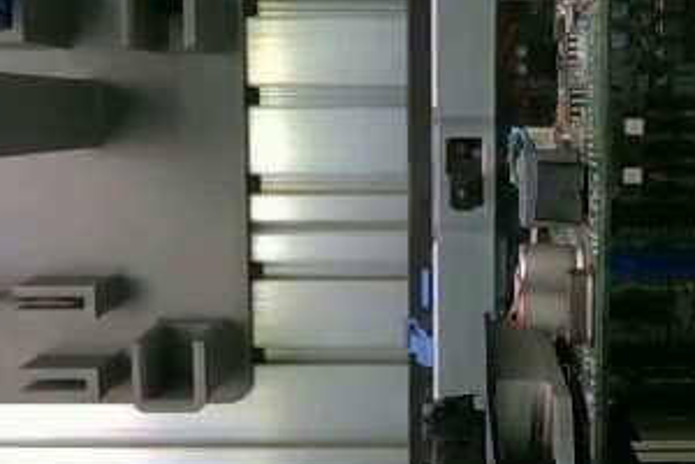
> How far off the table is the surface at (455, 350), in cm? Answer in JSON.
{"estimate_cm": 16.6}
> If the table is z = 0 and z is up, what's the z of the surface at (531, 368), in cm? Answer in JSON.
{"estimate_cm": 27.6}
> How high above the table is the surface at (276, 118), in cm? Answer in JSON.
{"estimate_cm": 0.0}
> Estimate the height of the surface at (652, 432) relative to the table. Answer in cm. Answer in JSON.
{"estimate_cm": 1.8}
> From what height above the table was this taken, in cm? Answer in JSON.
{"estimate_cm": 41.2}
